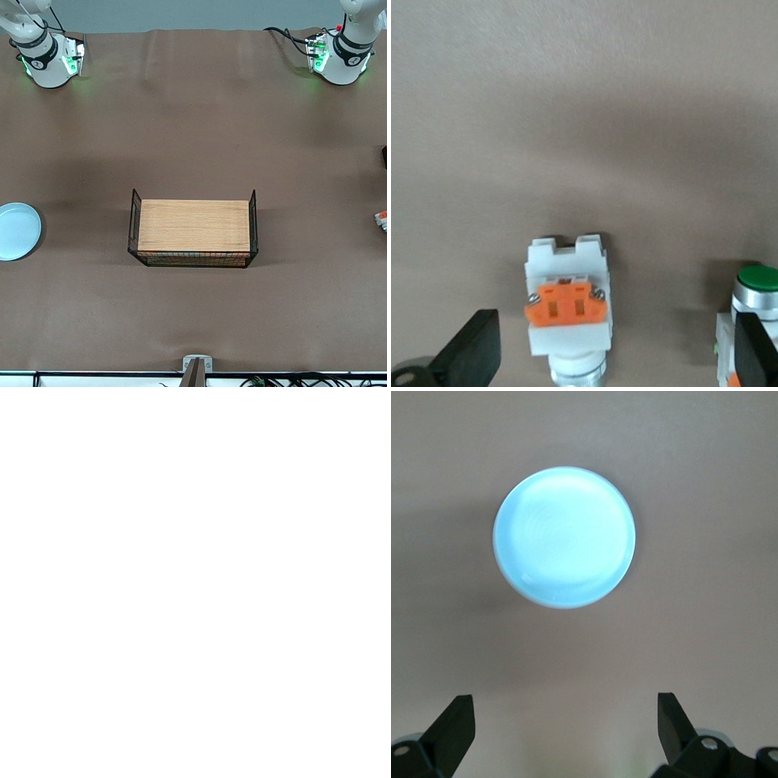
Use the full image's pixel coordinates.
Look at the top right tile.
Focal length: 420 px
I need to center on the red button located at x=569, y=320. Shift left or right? Left
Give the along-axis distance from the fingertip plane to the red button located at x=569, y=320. Around 24 mm
